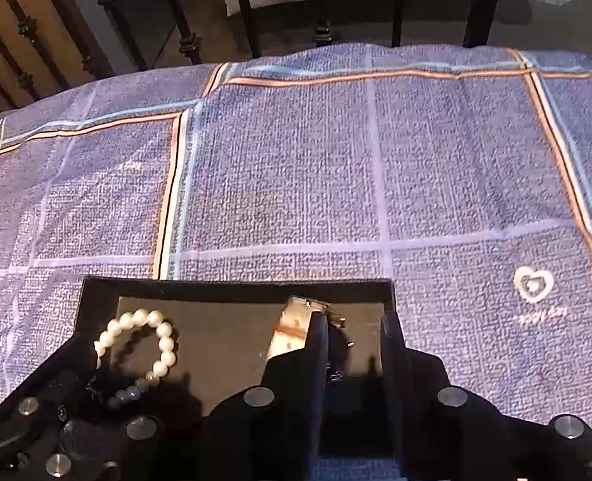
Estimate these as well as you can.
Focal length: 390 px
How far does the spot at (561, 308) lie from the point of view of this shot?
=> 8.2 inches
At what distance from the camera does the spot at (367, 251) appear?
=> 10.3 inches
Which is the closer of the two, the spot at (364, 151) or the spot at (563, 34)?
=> The spot at (364, 151)
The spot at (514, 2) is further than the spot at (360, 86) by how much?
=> 27.0 inches
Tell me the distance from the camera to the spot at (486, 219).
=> 9.8 inches
